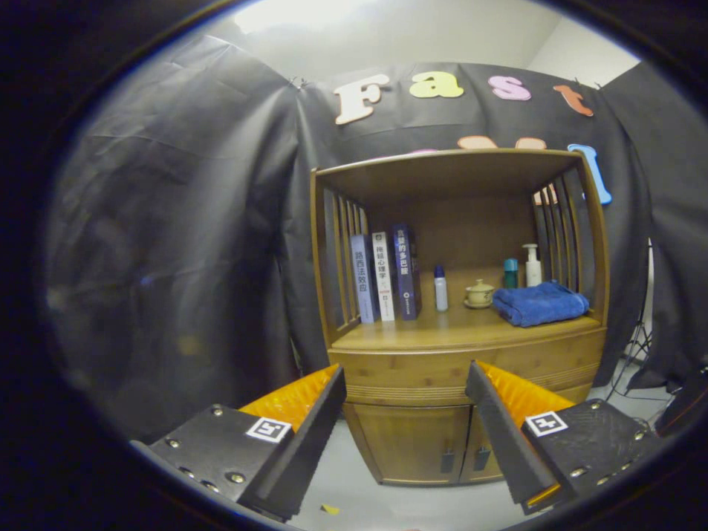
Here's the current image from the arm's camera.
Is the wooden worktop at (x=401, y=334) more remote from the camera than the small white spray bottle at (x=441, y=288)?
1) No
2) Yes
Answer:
1
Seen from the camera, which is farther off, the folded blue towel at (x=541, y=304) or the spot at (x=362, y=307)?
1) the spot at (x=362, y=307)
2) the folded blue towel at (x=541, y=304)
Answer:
1
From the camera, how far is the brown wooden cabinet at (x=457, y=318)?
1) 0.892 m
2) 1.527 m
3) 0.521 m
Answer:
3
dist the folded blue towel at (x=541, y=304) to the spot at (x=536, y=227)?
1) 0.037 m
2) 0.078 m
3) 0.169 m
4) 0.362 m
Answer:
4
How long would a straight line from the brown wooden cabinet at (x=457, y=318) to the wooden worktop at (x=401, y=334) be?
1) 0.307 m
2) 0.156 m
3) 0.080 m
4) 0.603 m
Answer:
2
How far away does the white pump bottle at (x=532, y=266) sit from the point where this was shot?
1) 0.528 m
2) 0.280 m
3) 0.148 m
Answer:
1
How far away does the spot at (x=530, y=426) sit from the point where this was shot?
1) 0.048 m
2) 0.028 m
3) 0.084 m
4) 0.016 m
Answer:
1
